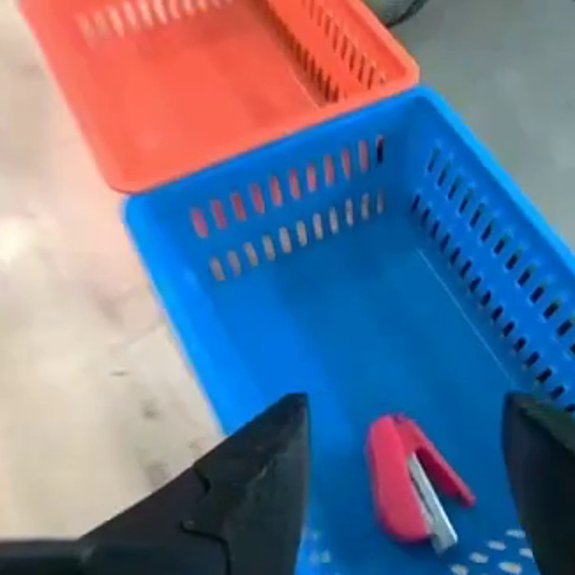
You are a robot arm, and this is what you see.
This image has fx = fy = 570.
Say the blue basket at pixel <560, 367> is blown leftward. Does it drift toward the edge or the middle of the image?
Answer: the middle
If the camera swivels sideways, in which direction, right or left, is the red stapler lost before it is ever centred?
Answer: left
To bring the blue basket at pixel <560, 367> to the middle of the view, should the viewport pan left or right?
Answer: right
If you faced the camera, which of your ears, right or left, would be nearer to the red stapler?
Answer: left
